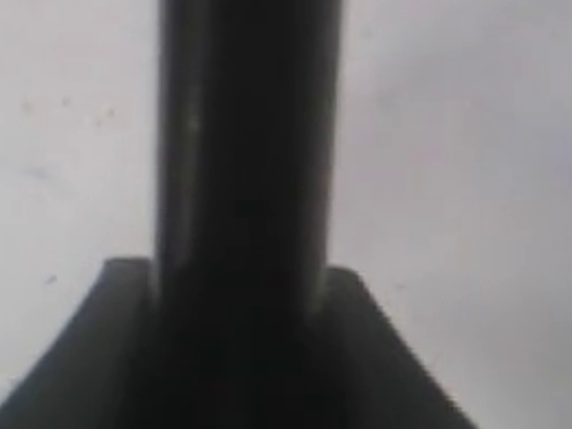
distance camera to the spot at pixel <482, 144> (cm)	15.4
the spot at pixel <493, 86> depth estimate (cm)	14.6
the spot at pixel <445, 122> range from camera (cm)	15.2
the spot at pixel <421, 60> camera distance (cm)	14.4
sensor-to-spot at pixel <394, 93> distance (cm)	14.9
